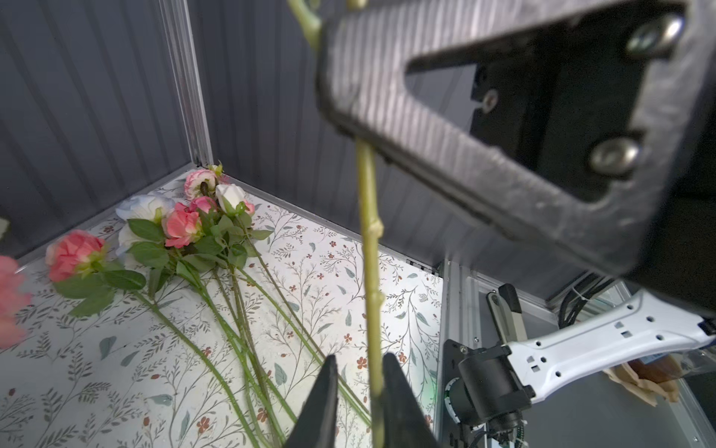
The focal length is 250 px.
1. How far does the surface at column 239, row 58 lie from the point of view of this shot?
53.4 centimeters
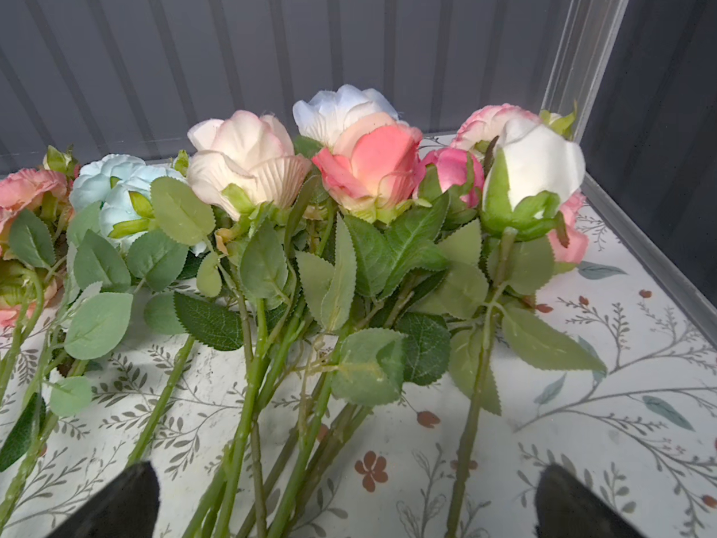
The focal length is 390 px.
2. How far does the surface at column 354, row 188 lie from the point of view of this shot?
24.1 centimeters
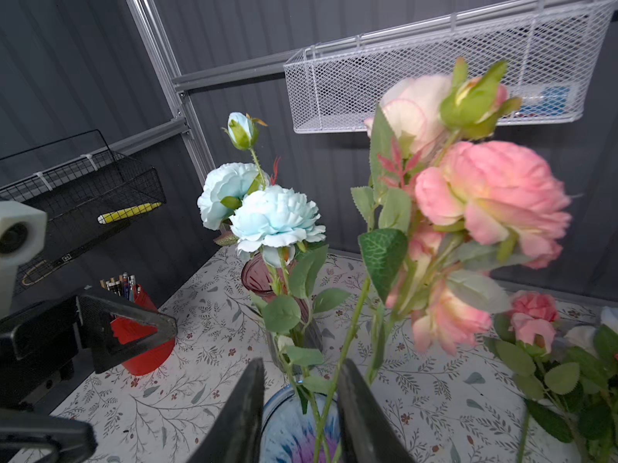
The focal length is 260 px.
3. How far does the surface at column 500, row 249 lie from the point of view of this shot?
13.0 centimeters
